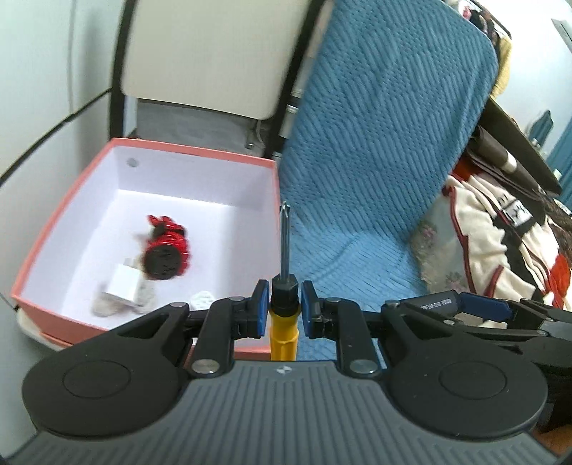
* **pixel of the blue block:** Blue block not visible
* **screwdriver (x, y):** <284, 286>
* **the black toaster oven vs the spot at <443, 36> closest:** Not visible
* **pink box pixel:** <64, 207>
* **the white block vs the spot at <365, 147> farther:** The spot at <365, 147>
